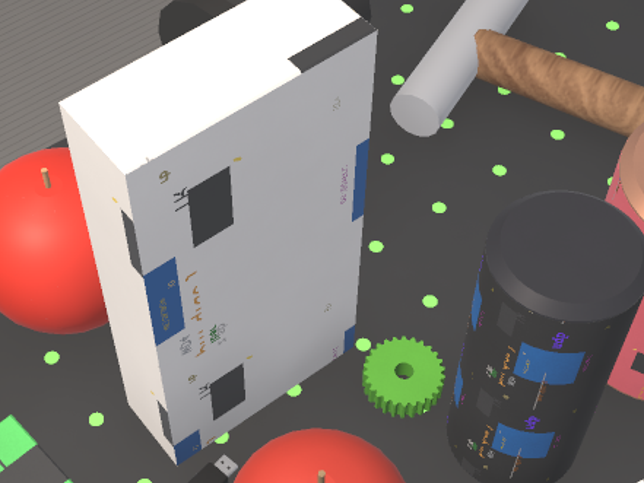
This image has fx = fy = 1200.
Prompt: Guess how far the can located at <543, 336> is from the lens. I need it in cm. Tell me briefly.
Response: Roughly 39.3 centimetres from the viewpoint.

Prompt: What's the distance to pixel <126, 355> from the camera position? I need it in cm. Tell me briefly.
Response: About 46.1 centimetres.

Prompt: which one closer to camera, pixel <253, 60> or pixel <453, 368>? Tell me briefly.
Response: Pixel <253, 60>, it seems.

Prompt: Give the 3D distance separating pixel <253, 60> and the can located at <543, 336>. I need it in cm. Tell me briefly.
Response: Around 12.9 centimetres, point to point.

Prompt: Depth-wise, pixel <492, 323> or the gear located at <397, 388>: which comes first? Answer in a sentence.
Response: Pixel <492, 323> is nearer the lens.

